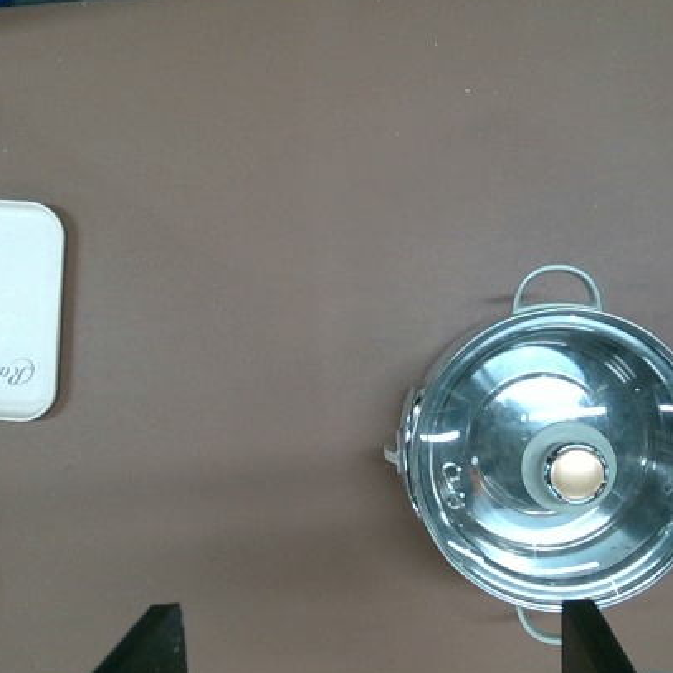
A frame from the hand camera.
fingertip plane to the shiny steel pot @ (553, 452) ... 299 mm
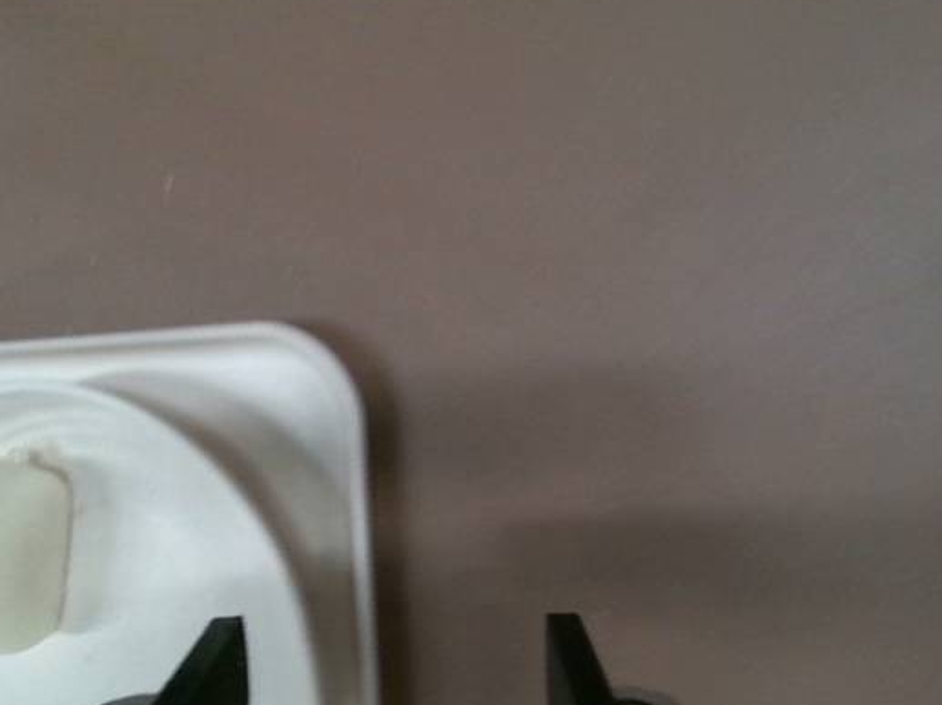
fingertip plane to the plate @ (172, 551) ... 80 mm
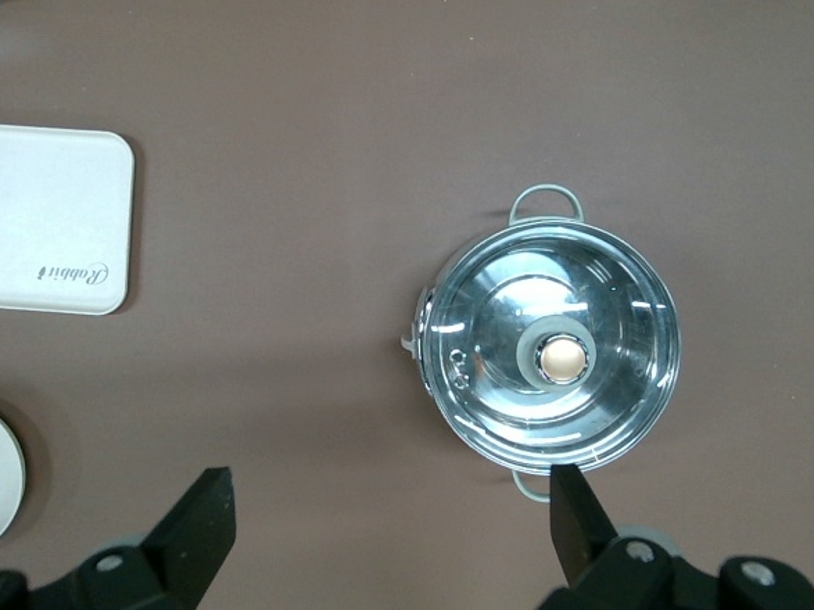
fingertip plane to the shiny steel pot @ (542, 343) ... 297 mm
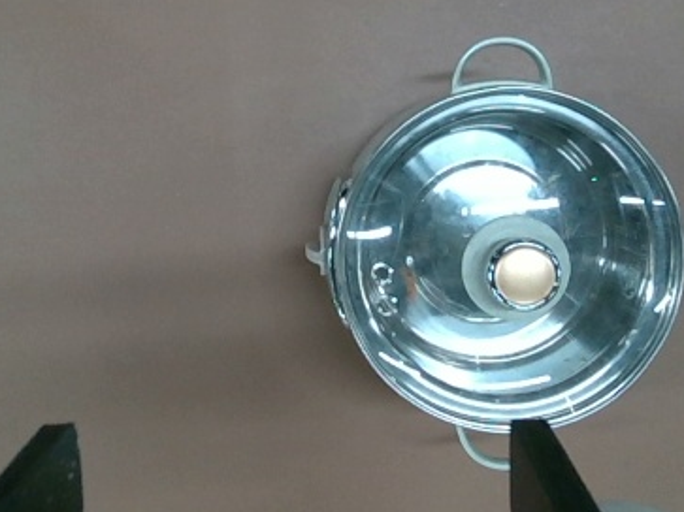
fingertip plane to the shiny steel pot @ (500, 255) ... 295 mm
